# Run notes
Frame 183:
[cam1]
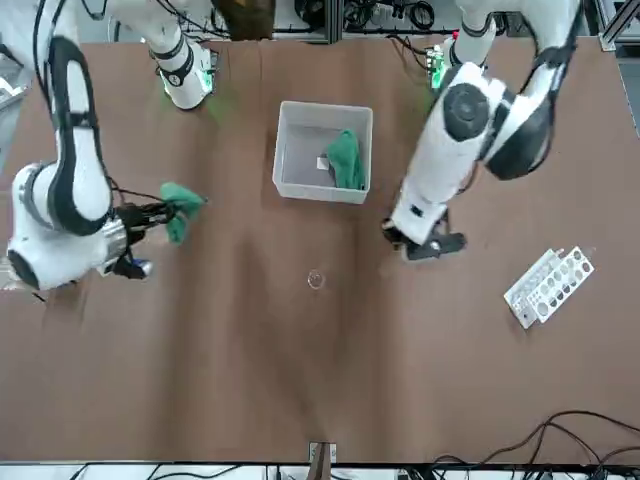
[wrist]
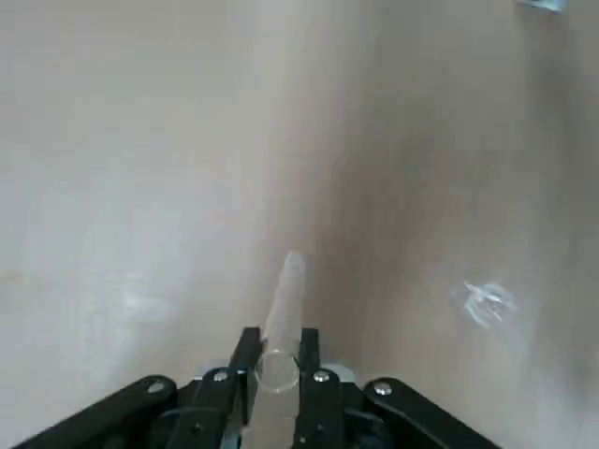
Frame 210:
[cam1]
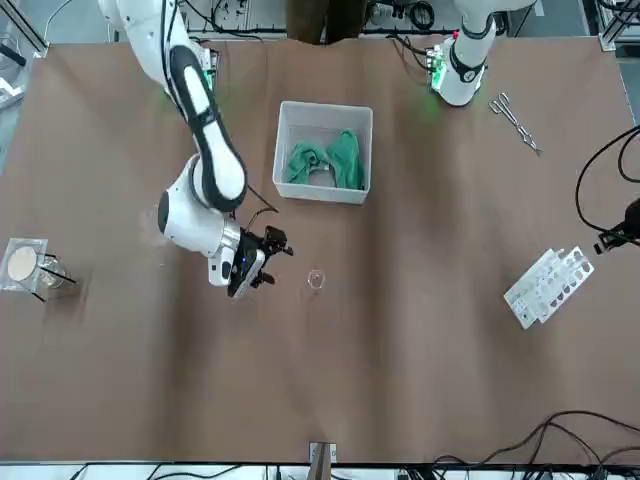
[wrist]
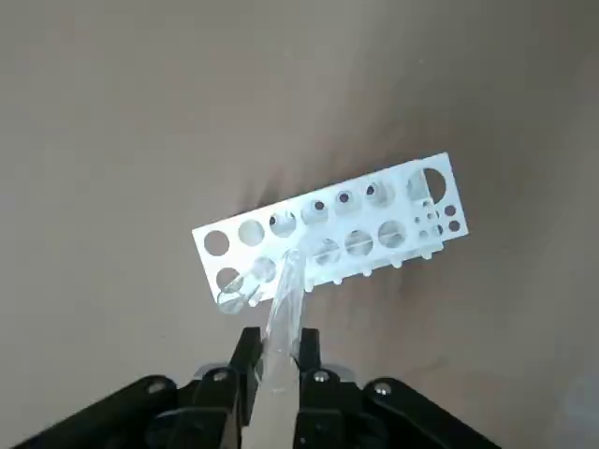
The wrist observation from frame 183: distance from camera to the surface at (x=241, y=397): 0.117 meters
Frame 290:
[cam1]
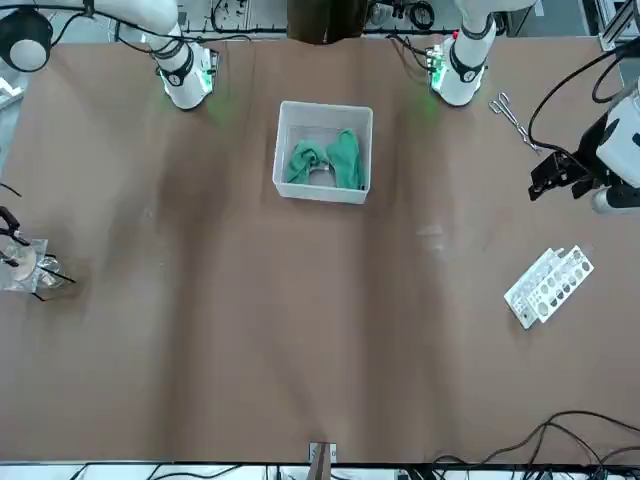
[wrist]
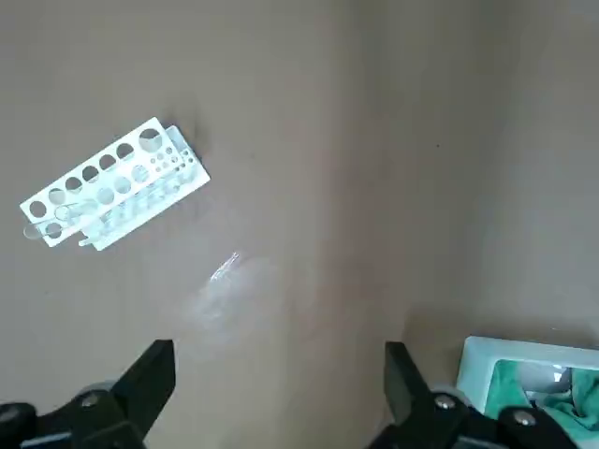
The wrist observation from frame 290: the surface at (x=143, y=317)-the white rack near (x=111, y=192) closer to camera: the white rack near (x=111, y=192)
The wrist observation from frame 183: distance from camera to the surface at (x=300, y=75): 0.436 meters
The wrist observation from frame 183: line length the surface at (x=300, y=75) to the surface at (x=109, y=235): 0.307 meters
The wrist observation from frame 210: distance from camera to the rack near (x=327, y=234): 0.303 meters
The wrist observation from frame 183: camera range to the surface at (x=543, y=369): 0.476 meters
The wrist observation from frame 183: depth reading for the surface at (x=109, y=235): 0.451 meters
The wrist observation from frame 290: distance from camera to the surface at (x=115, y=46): 0.540 meters
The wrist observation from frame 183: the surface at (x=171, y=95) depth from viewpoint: 0.435 meters
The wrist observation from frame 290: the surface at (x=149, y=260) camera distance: 0.596 meters
